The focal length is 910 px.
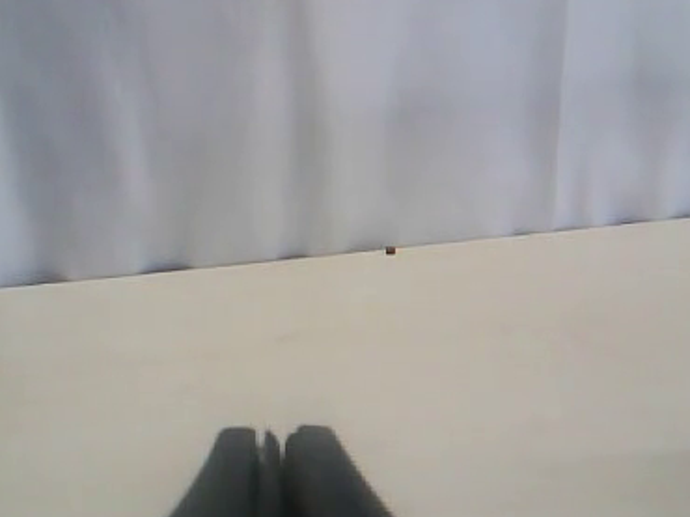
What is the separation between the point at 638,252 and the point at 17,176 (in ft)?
1.449

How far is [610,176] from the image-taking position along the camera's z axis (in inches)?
27.21

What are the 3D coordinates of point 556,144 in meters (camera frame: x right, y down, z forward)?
(0.151, -0.081, 0.674)

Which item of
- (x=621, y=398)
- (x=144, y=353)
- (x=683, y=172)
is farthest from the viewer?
(x=683, y=172)

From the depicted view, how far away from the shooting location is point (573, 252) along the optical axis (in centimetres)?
67.0

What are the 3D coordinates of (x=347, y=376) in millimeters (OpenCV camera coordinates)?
(2, 69, 540)

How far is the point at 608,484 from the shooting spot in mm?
439

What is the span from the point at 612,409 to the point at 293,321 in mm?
209

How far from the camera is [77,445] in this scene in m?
0.494

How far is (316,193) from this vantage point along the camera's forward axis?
67.1 centimetres

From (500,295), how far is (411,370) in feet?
0.356

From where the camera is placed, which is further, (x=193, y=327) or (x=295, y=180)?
(x=295, y=180)

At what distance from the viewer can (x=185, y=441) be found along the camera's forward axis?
0.490 metres

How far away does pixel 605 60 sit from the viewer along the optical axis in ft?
2.141

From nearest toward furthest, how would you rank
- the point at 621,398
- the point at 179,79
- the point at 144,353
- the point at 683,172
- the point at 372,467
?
1. the point at 372,467
2. the point at 621,398
3. the point at 144,353
4. the point at 179,79
5. the point at 683,172

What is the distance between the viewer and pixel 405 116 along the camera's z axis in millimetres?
653

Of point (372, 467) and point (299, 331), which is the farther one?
point (299, 331)

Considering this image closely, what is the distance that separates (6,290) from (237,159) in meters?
0.203

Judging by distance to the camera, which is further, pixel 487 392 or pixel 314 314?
pixel 314 314

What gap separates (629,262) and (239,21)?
0.313m

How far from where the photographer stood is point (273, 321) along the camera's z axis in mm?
605

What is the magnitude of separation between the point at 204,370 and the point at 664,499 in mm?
268

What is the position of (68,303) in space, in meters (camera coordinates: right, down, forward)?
(-0.200, 0.032, 0.652)
